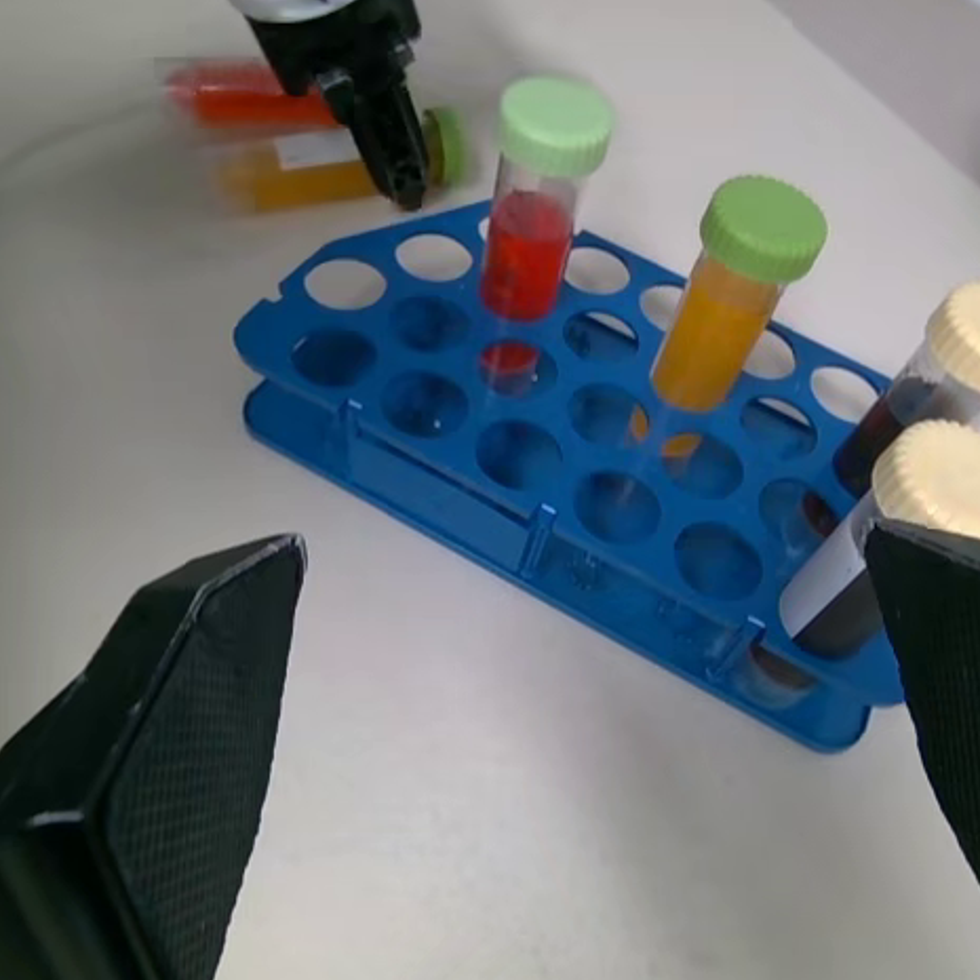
How do the light-green cap at (x=445, y=116) and the green cap at (x=557, y=121) compare, which is closer to the camera? green cap
Please work out how wide the green cap at (x=557, y=121) is. (in cm) Just the number. 3.2
